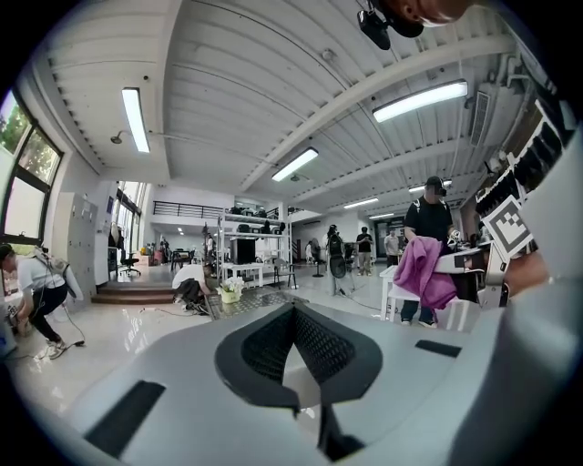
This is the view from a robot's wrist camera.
1. Give the depth of pixel (371,219) relative to the camera. Roughly is fine.
The depth is 5.6 m.
2. Find the depth of pixel (378,265). Roughly is fine.
I'd estimate 5.7 m.
3. depth of pixel (393,197)
Roughly is fine.
Pixel (393,197) sits about 4.4 m away.
4. Is pixel (264,142) located more distant from the camera compared to pixel (383,294)?
yes
